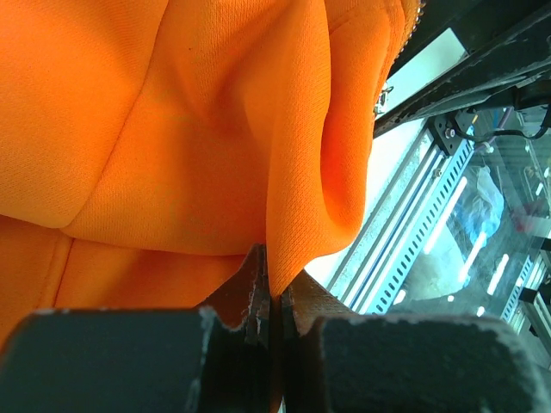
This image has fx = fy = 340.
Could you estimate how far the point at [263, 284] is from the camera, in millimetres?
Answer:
Approximately 97 millimetres.
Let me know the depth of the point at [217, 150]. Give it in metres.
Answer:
Approximately 0.159 metres.
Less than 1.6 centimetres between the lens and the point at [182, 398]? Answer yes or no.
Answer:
No.
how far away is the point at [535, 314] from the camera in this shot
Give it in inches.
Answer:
Approximately 28.2 inches.
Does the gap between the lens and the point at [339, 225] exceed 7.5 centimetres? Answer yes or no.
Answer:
Yes.
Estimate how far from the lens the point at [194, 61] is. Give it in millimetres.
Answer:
Approximately 145 millimetres.
